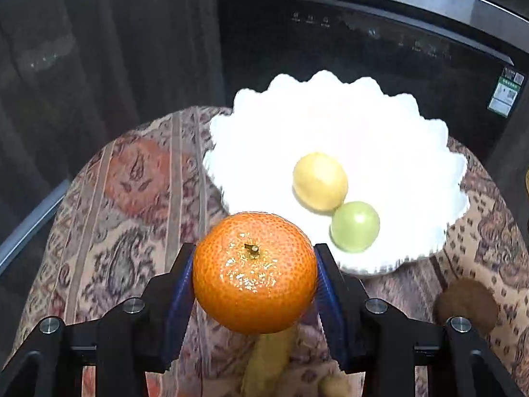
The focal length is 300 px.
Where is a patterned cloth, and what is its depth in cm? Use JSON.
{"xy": [144, 196], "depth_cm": 33.7}
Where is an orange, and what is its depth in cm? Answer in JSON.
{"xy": [256, 264], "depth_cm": 9.0}
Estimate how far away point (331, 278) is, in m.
0.09
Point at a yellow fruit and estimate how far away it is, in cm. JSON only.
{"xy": [320, 183], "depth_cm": 27.9}
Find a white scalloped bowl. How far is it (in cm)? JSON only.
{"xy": [395, 157], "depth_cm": 34.2}
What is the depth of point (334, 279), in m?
0.09
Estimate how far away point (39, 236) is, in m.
0.40
